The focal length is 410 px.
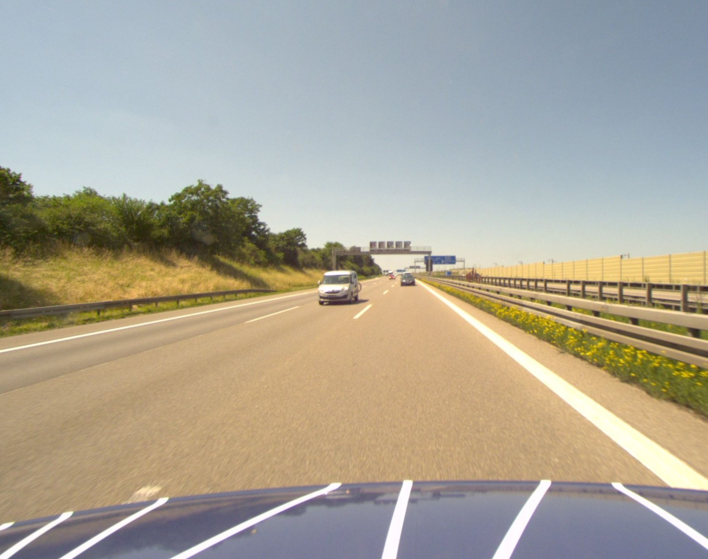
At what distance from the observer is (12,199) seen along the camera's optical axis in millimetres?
28366

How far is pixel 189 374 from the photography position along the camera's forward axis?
25.3ft

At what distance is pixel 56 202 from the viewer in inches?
1437

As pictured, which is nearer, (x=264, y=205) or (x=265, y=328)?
(x=265, y=328)

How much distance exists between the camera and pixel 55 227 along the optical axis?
3047 cm

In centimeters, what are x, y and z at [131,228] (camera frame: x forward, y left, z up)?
(3821, 1875, 437)

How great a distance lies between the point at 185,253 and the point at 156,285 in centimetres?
1520

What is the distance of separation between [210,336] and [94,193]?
35.1m

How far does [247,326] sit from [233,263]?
1543 inches

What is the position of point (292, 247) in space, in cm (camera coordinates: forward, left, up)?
(7698, 1057, 579)

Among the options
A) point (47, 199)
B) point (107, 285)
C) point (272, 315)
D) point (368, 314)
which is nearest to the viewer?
point (368, 314)

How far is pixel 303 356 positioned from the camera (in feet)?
28.8

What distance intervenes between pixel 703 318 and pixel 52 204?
41.5 meters

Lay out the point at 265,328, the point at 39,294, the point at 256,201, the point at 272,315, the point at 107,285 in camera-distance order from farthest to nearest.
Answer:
the point at 256,201 → the point at 107,285 → the point at 39,294 → the point at 272,315 → the point at 265,328

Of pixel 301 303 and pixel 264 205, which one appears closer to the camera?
pixel 301 303

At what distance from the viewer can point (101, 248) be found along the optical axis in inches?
1308

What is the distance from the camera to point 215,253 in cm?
4622

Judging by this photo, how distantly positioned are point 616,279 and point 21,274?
2306 inches

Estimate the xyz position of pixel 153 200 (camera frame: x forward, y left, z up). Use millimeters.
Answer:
(44271, 19739, 7989)

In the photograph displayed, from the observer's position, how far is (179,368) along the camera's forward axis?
836cm

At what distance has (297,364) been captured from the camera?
7.87 meters

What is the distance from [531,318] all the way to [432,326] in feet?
10.8

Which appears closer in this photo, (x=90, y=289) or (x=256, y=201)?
(x=90, y=289)
